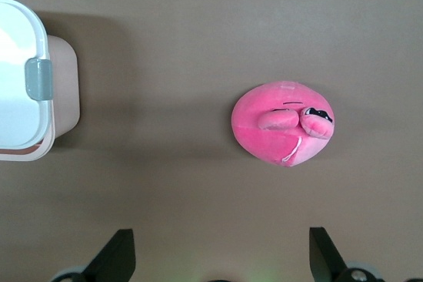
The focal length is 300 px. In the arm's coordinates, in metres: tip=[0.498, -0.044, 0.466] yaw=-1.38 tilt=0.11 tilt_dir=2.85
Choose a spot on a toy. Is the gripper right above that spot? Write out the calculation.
Toy: at (283, 123)
Spot straight below the gripper: (244, 114)
Error right in the image ≈ 0.061 m
Error up in the image ≈ 0.004 m
Image right, in the arm's axes = (cos(yaw), sin(yaw)) = (cos(-1.38), sin(-1.38)) = (0.190, -0.982)
Image up, in the arm's axes = (-sin(yaw), cos(yaw)) = (0.982, 0.190)
Move = error right * image right + error up * image up = 0.061 * (0.190, -0.982) + 0.004 * (0.982, 0.190) = (0.016, -0.059) m
Target = tip + move = (0.498, -0.044) + (0.016, -0.059) = (0.514, -0.103) m
Length of the move = sqrt(0.016^2 + (-0.059)^2) = 0.061 m
Lined up (within 0.02 m)? 0.061 >= 0.02, so no
